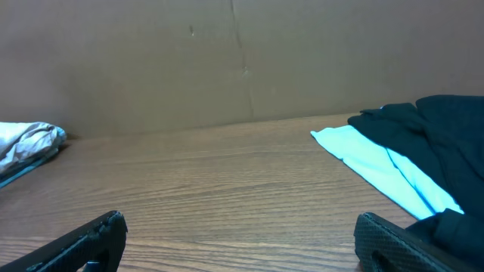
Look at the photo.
How far away from the fingertips is the black garment at (432, 131)? No need to be exact. Say it as you would aloud. Forty-four centimetres
